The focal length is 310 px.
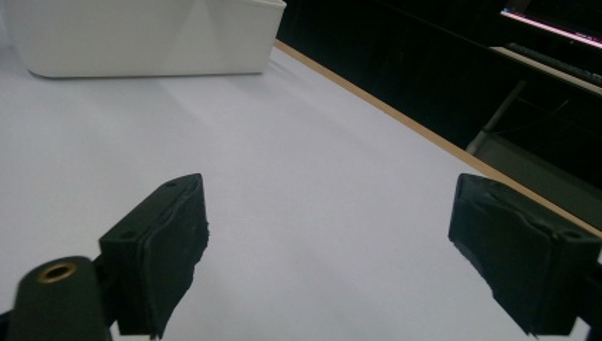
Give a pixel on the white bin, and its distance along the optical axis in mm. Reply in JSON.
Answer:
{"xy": [142, 36], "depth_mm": 298}

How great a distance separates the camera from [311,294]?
18.5 cm

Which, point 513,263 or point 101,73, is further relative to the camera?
point 101,73

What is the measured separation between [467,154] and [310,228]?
37.4cm

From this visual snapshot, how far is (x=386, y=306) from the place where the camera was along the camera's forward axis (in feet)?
0.639

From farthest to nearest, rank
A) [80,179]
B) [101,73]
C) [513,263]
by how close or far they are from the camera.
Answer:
[101,73] > [80,179] > [513,263]

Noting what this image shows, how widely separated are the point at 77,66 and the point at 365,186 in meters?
0.288

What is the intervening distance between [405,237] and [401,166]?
11.5 centimetres

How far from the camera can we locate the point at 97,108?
0.263 meters

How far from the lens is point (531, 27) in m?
1.317

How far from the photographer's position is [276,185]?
0.835ft

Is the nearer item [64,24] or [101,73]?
[64,24]

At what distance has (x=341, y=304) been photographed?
186 millimetres

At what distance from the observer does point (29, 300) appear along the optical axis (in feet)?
0.162

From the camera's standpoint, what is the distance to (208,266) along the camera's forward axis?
0.179m

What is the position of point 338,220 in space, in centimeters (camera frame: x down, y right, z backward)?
(4.0, 3.0, -24.4)

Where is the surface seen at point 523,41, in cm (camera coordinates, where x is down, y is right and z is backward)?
(-60.3, 104.7, -143.7)

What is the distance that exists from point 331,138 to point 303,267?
0.183 meters
